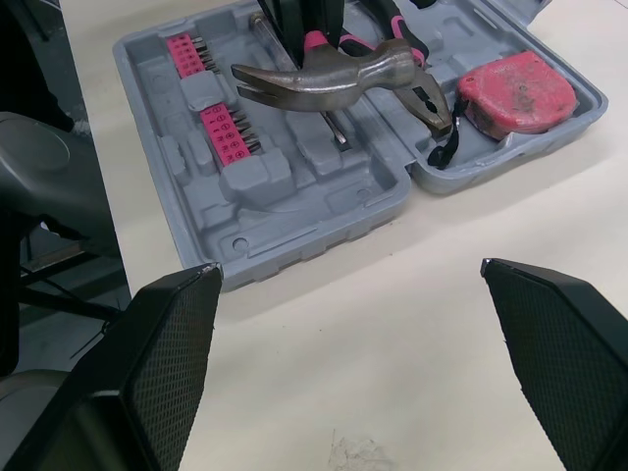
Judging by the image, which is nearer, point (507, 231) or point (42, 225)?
point (507, 231)

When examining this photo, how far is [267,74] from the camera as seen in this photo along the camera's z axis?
0.160 metres

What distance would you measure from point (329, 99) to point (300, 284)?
9.2 cm

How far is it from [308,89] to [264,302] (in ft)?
0.341

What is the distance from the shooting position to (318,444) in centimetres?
16.4

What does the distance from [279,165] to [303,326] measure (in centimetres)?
8.6

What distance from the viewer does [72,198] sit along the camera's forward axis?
346mm

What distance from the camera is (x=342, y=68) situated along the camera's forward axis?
16.1cm

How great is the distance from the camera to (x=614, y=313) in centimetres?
6.7

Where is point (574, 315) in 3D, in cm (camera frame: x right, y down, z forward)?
(4.6, 1.4, 6.7)

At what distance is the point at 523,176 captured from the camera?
23.1 cm

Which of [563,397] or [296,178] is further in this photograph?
[296,178]

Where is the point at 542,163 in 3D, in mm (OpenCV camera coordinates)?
(139, -43, 235)

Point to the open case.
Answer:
(295,226)

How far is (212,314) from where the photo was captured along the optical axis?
3.87 inches

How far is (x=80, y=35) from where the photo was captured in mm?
311

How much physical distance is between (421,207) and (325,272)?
68mm
